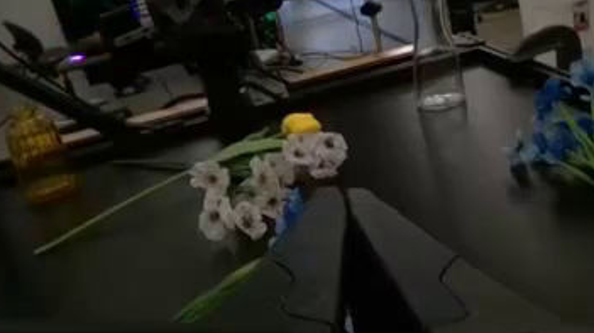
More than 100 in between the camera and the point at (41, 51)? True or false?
true
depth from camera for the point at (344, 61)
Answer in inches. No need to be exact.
34 in
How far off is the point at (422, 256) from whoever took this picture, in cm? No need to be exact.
8 cm
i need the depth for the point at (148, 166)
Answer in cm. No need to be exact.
68 cm
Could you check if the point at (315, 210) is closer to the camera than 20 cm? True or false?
true
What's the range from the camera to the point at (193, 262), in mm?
457 mm
